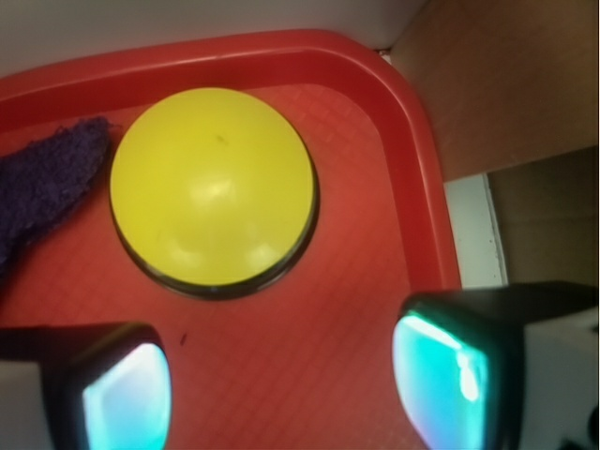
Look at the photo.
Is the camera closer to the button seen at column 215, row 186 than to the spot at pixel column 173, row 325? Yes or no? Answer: Yes.
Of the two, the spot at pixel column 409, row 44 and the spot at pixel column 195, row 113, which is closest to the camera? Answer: The spot at pixel column 195, row 113.
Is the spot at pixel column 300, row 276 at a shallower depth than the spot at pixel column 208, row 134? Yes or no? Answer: No.
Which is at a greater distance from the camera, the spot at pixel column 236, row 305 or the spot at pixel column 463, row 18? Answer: The spot at pixel column 236, row 305.
